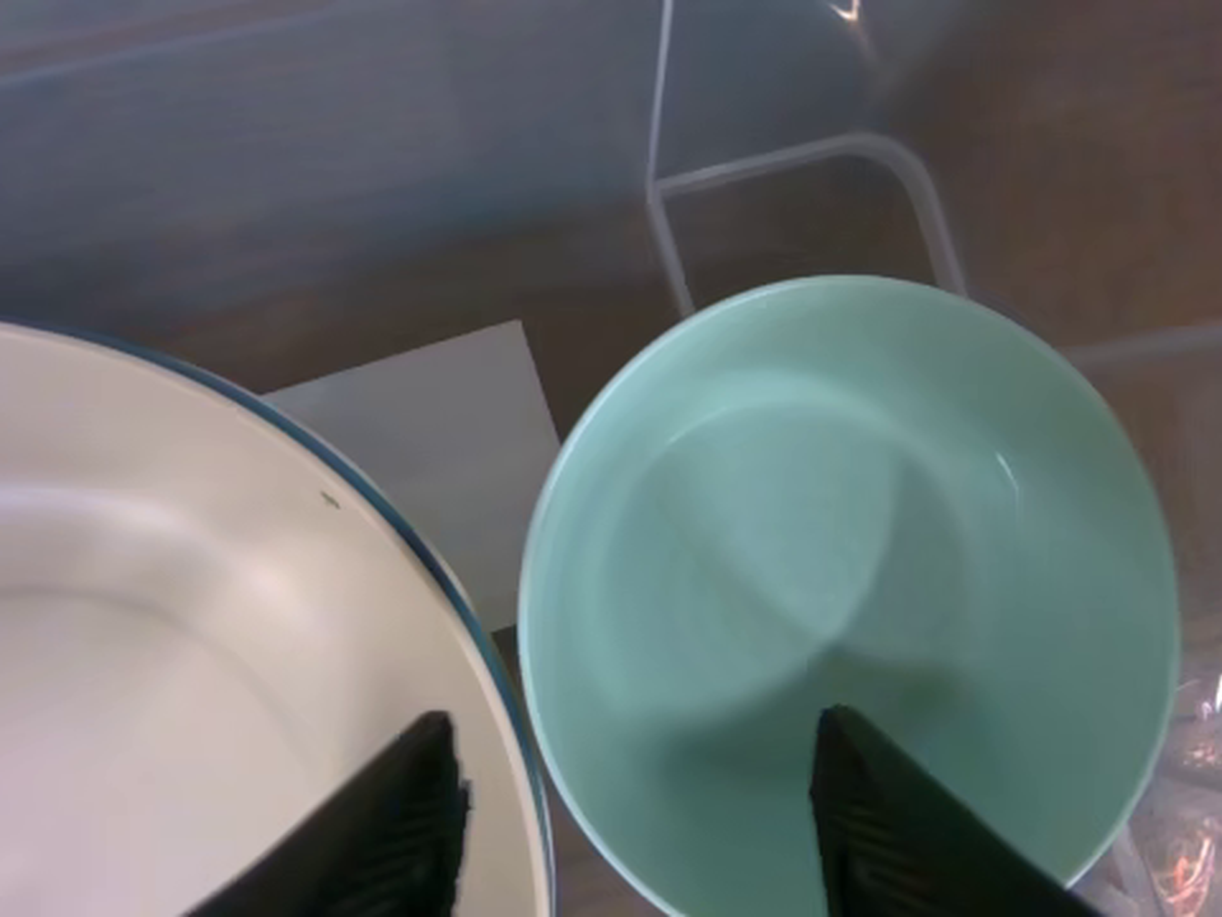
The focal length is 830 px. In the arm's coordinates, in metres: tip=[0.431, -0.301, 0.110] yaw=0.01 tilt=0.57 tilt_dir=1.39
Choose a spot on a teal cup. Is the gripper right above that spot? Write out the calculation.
Teal cup: pixel (851, 526)
Going straight down, the gripper lands at: (595, 659)
Error right in the picture ~ 0.059 m
Error up in the picture ~ 0.028 m
Picture right, in the arm's axes = (cos(yaw), sin(yaw)) = (cos(0.01), sin(0.01)) = (1.000, 0.010)
Picture up, in the arm's axes = (-sin(yaw), cos(yaw)) = (-0.010, 1.000)
Move = error right * picture right + error up * picture up = 0.059 * (1.000, 0.010) + 0.028 * (-0.010, 1.000) = (0.059, 0.029) m
New position = tip + move = (0.431, -0.301) + (0.059, 0.029) = (0.490, -0.272) m
Distance to move = sqrt(0.059**2 + 0.029**2) = 0.066 m
Lined up (within 0.02 m)? 0.066 >= 0.02, so no
